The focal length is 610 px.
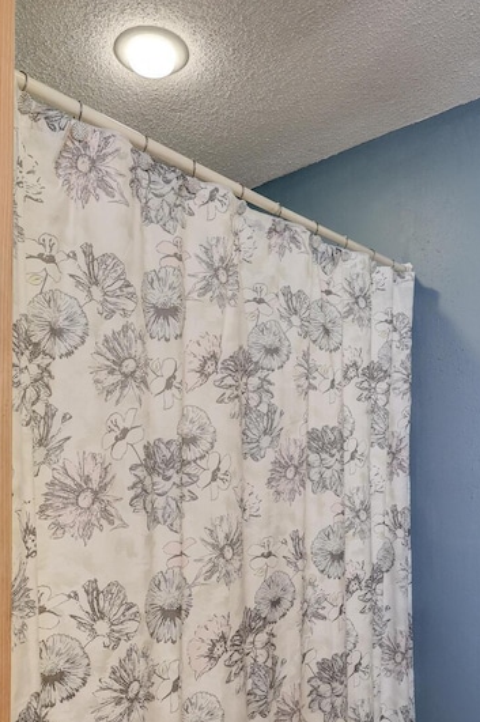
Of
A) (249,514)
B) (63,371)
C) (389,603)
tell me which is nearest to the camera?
(63,371)

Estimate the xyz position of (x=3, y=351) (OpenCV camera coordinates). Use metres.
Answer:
(-0.28, -0.01, 0.73)

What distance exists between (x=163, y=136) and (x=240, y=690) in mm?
1731

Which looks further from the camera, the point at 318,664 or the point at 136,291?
the point at 318,664

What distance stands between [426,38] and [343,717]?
5.87ft

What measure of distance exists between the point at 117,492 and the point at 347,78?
136 centimetres

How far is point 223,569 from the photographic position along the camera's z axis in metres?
1.32

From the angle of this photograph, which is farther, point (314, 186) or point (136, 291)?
point (314, 186)

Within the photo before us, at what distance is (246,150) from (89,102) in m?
0.57

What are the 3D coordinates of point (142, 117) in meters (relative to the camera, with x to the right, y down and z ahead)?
(-0.31, -0.74, 2.05)

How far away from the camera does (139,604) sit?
44.8 inches

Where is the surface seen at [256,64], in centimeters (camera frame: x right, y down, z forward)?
(4, -77, 178)

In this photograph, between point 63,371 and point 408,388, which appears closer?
point 63,371

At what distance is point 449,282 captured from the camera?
1979mm

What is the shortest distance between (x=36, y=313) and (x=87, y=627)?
22.3 inches

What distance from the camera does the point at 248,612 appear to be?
4.57ft

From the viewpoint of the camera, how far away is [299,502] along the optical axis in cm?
156

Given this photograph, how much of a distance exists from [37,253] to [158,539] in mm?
582

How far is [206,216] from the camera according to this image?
1393 mm

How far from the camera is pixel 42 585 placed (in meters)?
1.00

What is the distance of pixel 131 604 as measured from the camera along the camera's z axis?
1.12 metres

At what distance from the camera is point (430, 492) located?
6.32 ft

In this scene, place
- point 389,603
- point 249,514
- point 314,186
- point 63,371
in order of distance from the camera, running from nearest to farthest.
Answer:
point 63,371, point 249,514, point 389,603, point 314,186
